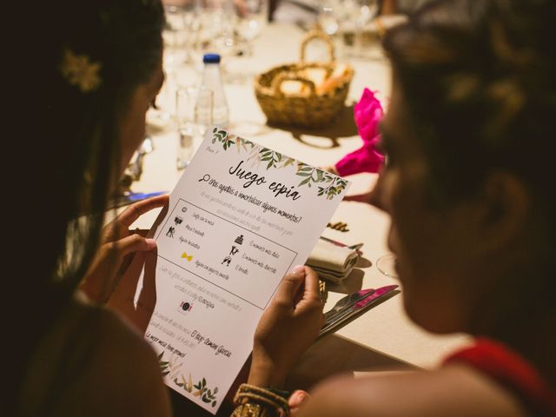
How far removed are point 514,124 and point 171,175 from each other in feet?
3.27

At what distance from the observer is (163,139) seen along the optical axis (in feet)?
5.20

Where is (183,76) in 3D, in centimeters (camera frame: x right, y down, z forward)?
(-30, -42, 201)

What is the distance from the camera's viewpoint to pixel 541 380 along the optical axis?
0.47 m

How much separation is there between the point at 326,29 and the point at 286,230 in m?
1.78

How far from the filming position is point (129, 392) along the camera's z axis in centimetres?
64

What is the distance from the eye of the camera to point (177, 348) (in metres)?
0.88

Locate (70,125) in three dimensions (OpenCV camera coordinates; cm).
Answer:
(-22, -9, 65)

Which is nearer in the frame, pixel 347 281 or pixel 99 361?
pixel 99 361

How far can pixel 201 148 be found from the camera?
1.03m

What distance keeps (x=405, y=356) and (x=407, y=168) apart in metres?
0.40

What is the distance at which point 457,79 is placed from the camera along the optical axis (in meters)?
0.51

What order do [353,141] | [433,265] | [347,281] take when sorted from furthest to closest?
1. [353,141]
2. [347,281]
3. [433,265]

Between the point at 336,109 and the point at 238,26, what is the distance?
36.0 inches

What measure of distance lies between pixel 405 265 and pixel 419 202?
0.09 meters

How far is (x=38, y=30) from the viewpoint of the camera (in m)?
0.60

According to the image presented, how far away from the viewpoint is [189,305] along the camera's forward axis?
0.91 metres

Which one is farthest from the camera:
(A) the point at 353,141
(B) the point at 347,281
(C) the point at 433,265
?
(A) the point at 353,141

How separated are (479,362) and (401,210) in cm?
17

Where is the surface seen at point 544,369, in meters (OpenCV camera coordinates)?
(0.22, 0.13, 0.52)

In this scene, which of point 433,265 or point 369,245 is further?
point 369,245

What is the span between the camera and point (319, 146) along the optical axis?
155 cm

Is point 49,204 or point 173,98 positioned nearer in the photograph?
point 49,204
